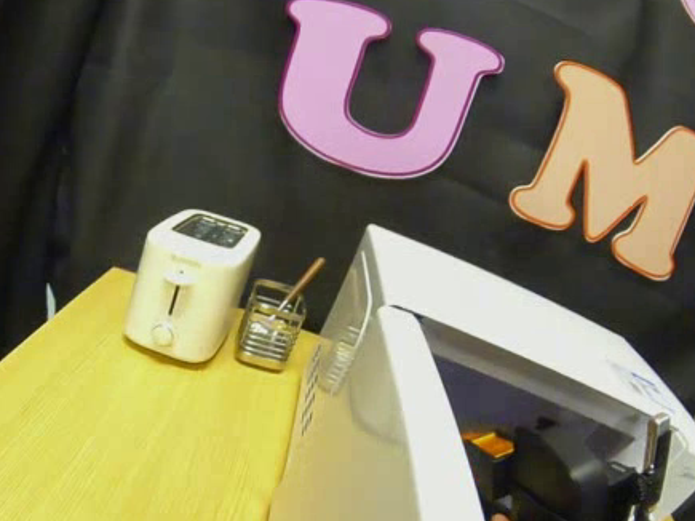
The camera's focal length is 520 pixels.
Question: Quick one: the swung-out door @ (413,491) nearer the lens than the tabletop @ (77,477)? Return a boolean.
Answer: True

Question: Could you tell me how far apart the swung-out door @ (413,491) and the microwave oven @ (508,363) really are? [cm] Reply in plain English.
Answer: The real-world distance between the swung-out door @ (413,491) and the microwave oven @ (508,363) is approximately 22.6cm.

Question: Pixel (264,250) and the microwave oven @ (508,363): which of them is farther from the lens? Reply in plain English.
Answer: Of pixel (264,250) and the microwave oven @ (508,363), the more remote from the camera is pixel (264,250).

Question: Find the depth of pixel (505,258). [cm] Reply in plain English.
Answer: Pixel (505,258) is at a depth of 78.6cm.

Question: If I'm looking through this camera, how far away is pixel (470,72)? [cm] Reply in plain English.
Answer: Relative to the camera, pixel (470,72) sits at a depth of 70.6cm.

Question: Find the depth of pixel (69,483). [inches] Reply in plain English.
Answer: From the lens, pixel (69,483) is about 12.9in away.

